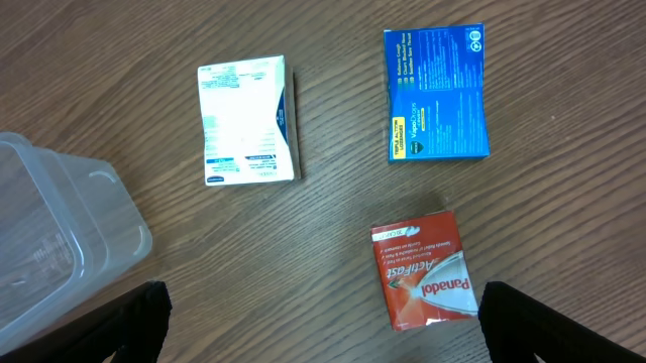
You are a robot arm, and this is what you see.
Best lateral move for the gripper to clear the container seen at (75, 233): right.
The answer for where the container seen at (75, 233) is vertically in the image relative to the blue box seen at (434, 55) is down.
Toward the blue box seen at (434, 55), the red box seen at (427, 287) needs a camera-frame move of 0.3 in right, 7.6 in up and 0.2 in forward.
